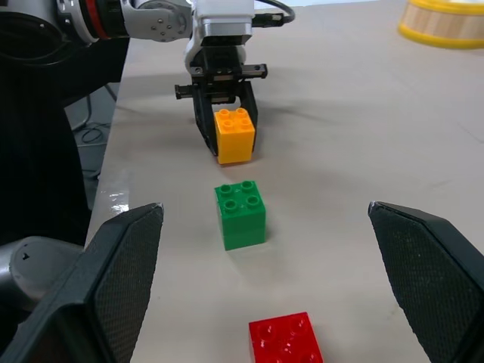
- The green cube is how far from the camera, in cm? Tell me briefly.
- 20.3 cm from the camera.
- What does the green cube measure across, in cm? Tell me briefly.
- Around 3.0 cm across.
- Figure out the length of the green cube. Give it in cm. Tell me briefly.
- It comes to about 4.5 cm.
